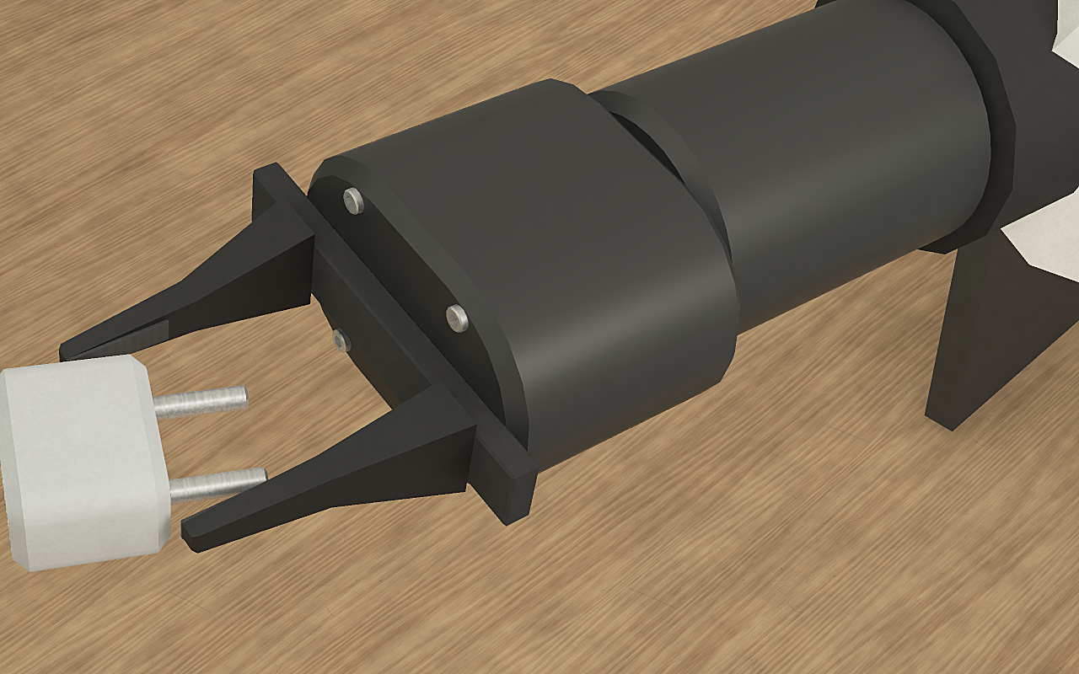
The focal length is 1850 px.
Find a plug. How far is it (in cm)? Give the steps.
Position in the image: (98, 461)
Edge pixels: (119, 355), (144, 554)
Apparent size = √((144 − 119)² + (554 − 355)²) = 201 px
True size ≈ 3.5 cm
Distance from the camera = focal length × true size / apparent size = 1850 × 3.5 / 201 = 32.2 cm
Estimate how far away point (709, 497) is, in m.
1.96
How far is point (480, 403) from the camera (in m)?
0.33
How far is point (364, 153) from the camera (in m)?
0.35
